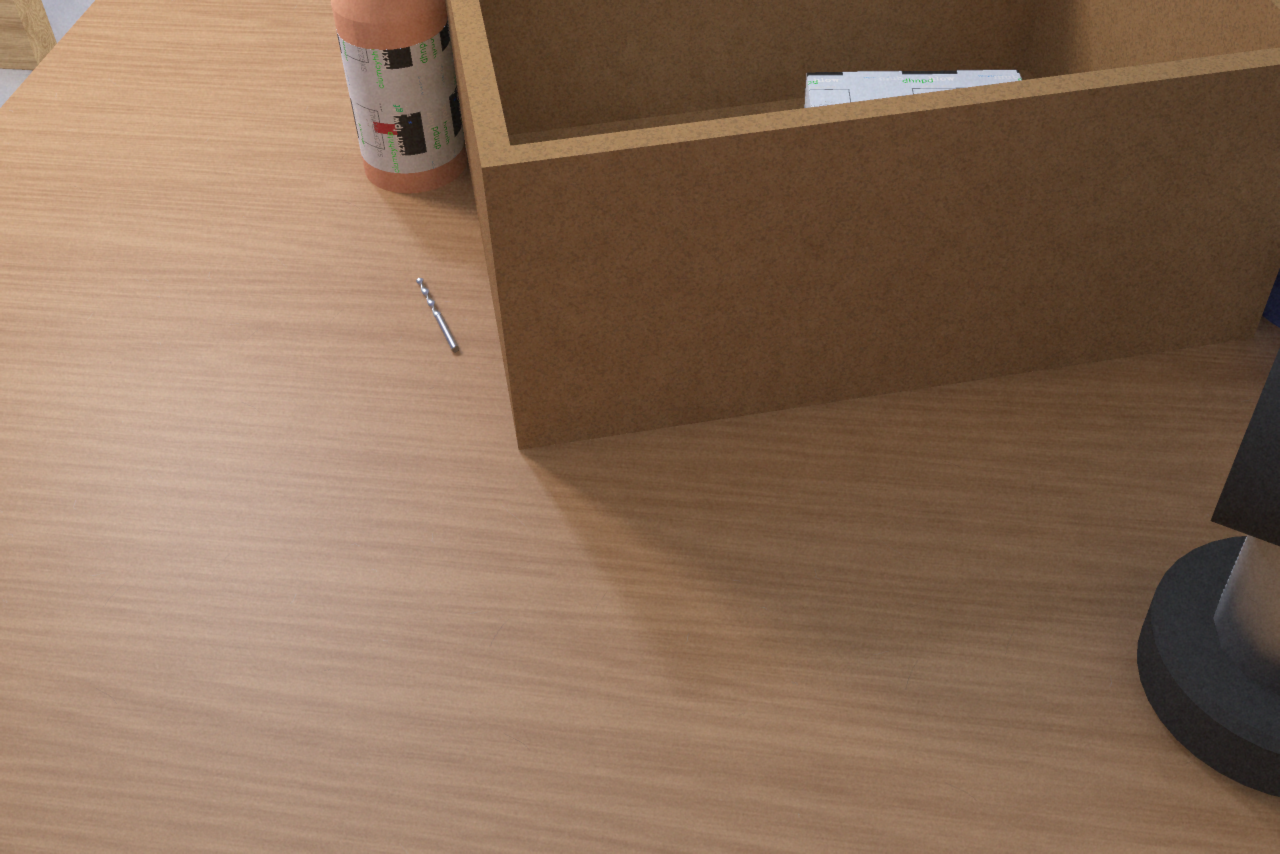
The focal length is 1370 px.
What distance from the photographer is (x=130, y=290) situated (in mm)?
799

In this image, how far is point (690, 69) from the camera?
0.89 meters

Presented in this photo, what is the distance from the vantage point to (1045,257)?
0.67 metres

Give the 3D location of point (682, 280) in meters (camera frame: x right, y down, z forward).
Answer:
(0.020, -0.068, 0.639)

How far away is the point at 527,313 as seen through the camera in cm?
63.5

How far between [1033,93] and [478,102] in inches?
9.69

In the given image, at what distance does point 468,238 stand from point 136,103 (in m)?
0.29

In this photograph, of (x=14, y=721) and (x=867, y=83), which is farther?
(x=867, y=83)

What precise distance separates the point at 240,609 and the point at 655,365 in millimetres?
227

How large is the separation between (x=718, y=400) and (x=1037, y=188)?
185 millimetres

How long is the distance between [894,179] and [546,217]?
15.9 centimetres

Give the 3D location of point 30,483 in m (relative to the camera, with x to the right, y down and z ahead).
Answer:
(-0.307, 0.028, 0.690)

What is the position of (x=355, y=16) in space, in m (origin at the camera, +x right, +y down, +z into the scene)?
(-0.162, -0.234, 0.781)

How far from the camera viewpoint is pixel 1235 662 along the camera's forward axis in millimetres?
550

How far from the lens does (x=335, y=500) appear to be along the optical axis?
67.6 centimetres

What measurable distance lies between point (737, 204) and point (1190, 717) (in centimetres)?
28.7

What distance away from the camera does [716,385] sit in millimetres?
690

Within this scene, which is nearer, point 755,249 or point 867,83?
point 755,249

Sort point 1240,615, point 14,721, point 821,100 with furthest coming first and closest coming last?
point 821,100, point 14,721, point 1240,615

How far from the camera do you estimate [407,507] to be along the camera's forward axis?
0.67 meters

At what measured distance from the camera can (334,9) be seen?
791mm

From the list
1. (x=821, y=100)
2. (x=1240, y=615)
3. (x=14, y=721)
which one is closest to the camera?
(x=1240, y=615)

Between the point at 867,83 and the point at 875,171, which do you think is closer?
the point at 875,171
